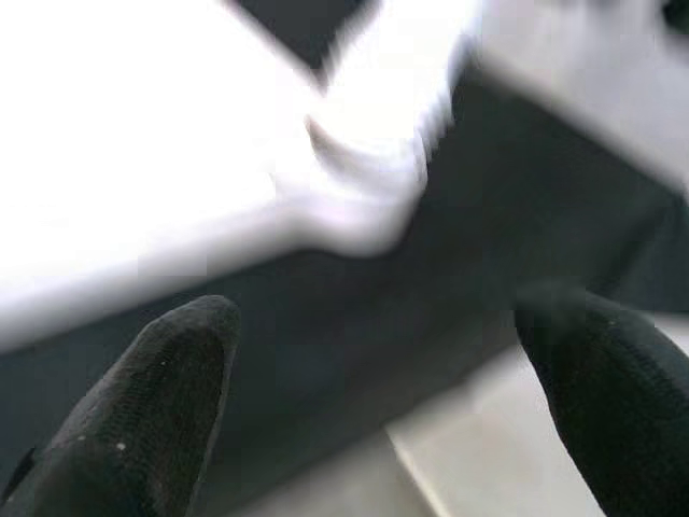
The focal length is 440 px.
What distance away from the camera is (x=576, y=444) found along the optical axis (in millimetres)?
77

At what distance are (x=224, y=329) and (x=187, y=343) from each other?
0.047 feet

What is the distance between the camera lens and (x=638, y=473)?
6.5 centimetres

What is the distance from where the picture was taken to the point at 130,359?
0.072 metres

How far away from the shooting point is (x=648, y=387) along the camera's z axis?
6.5 cm

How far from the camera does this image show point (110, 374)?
0.237 ft

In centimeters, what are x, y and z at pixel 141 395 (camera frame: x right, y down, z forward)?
(-3.1, 2.0, 6.5)

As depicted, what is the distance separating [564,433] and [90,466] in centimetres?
7.7

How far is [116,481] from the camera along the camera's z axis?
56 mm

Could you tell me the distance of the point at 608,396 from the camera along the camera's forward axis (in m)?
0.070

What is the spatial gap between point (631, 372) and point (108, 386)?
0.265 ft

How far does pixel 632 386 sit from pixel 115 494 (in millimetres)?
74

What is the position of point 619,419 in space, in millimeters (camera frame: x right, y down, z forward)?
(42, 25, 68)

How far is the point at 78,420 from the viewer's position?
0.063m

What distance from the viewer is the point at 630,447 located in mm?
66

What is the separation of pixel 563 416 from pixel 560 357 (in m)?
0.011

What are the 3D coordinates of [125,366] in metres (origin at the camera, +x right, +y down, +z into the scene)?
(-0.036, 0.017, 0.071)

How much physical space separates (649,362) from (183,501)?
7.7cm
